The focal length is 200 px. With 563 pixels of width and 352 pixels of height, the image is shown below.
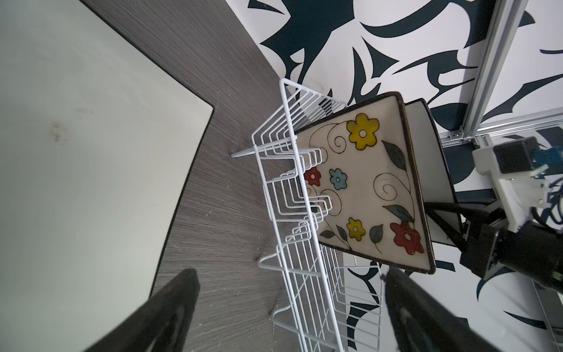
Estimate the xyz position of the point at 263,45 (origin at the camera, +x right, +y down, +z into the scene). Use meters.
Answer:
(-0.054, -0.245, 0.422)

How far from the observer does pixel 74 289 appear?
13.1 centimetres

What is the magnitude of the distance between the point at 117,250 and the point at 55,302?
37 millimetres

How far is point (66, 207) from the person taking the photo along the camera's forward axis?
134 mm

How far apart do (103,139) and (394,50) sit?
20.22 inches

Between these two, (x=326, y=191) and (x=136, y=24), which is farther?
(x=326, y=191)

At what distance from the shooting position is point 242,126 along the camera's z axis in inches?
12.03

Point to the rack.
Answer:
(292,243)

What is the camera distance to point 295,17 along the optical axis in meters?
0.375

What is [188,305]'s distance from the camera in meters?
0.088

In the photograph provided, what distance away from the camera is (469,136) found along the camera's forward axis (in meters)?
0.607

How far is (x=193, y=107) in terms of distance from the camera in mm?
214

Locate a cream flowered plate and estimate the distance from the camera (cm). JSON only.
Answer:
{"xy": [365, 182], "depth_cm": 28.8}

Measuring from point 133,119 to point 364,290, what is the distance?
71.6 centimetres

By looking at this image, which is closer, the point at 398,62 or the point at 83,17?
the point at 83,17

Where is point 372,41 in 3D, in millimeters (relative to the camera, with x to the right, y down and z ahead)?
(176, -247, 411)

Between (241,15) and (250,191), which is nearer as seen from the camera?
(250,191)

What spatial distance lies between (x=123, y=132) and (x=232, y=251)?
0.167 meters

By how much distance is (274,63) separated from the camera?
456 mm
